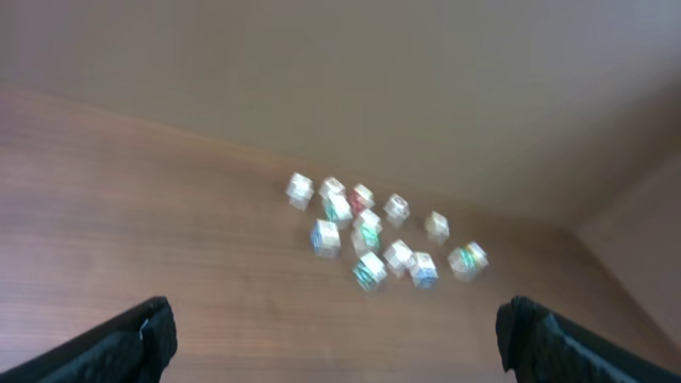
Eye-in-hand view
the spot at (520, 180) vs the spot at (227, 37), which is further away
spot at (520, 180)
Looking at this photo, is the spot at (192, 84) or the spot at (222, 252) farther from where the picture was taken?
spot at (192, 84)
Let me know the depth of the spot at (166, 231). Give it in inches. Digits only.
17.2
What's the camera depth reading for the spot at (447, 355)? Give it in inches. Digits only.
18.5
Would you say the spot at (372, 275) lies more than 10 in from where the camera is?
yes
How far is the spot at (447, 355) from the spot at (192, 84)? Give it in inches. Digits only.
22.0
